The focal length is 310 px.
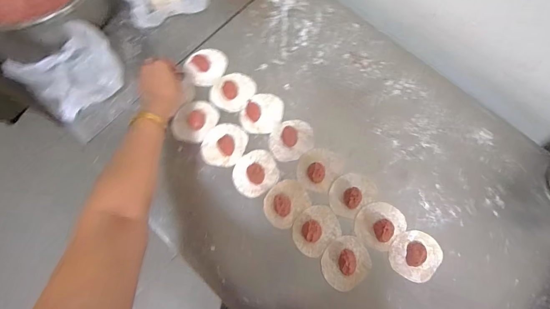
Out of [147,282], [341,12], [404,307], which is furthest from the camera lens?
[147,282]

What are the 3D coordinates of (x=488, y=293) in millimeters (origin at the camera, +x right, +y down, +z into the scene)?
(357, 233, 515)

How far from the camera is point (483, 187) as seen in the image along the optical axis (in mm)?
571

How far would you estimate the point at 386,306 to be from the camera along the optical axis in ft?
1.691

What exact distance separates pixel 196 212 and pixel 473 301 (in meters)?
0.495

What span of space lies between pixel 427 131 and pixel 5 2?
2.730 feet

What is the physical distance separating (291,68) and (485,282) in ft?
1.717

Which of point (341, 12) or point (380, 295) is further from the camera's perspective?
point (341, 12)

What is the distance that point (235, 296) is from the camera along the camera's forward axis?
0.521 m

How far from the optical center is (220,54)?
646mm

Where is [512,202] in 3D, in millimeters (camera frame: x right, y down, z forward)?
(430, 87, 558)

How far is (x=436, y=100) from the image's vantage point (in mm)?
615

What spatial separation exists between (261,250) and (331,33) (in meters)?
0.472

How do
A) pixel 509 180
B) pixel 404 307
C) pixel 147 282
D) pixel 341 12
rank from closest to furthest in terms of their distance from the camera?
pixel 404 307 → pixel 509 180 → pixel 341 12 → pixel 147 282

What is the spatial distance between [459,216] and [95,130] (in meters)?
0.706

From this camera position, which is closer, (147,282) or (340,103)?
(340,103)

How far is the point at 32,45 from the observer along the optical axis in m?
0.647

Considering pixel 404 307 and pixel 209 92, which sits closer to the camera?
pixel 404 307

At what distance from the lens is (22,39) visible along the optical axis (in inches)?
24.78

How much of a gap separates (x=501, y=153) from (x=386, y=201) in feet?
0.803

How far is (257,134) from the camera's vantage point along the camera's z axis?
0.601 metres

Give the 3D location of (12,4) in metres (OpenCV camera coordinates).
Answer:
(-0.489, -0.281, 0.575)

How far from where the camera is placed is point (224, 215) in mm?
558
